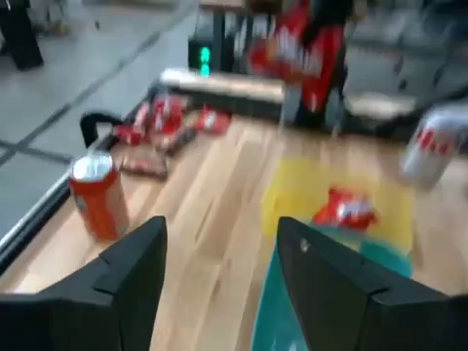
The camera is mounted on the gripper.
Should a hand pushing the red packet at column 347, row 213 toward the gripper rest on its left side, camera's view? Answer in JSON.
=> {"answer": "no"}
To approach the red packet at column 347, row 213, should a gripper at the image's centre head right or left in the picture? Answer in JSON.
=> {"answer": "right"}
